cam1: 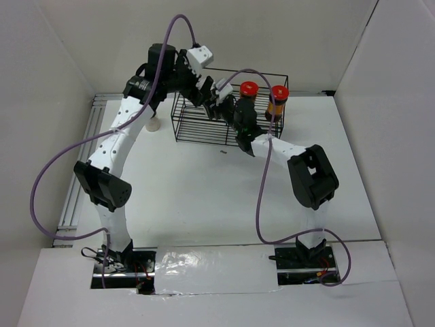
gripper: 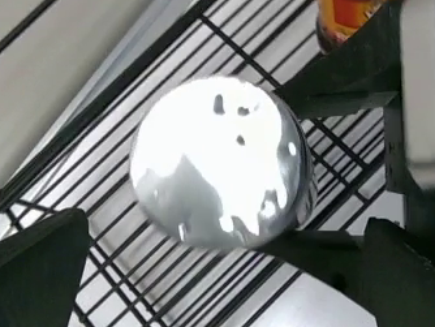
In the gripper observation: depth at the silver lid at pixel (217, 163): 6 in
